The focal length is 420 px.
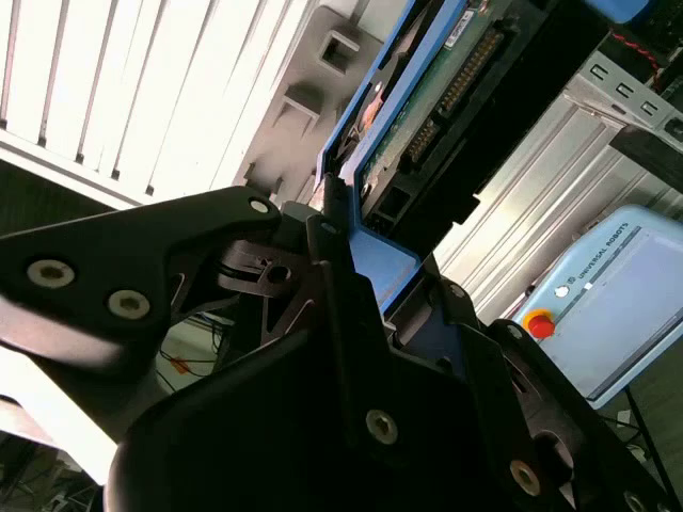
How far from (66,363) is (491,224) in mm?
490

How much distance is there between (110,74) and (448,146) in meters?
0.42

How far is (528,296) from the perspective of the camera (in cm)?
52.2

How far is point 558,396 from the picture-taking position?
10.2cm

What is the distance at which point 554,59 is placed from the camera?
105 millimetres

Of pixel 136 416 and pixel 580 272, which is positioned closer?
pixel 136 416

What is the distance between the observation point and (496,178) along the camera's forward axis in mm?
468

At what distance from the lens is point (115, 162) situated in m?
0.46

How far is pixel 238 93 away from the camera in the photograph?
16.65 inches

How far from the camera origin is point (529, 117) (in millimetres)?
112

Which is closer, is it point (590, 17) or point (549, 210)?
point (590, 17)

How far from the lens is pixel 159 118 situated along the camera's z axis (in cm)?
43.7

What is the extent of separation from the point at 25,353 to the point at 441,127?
0.11 metres

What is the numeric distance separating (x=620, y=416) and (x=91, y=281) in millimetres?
2337

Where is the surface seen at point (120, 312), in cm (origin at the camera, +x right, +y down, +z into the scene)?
(-3.5, 0.9, 6.7)

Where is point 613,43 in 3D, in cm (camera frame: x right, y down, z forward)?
(16.8, -13.0, 25.7)

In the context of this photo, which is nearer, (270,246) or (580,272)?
(270,246)

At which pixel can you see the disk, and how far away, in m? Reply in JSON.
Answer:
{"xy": [427, 96], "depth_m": 0.126}
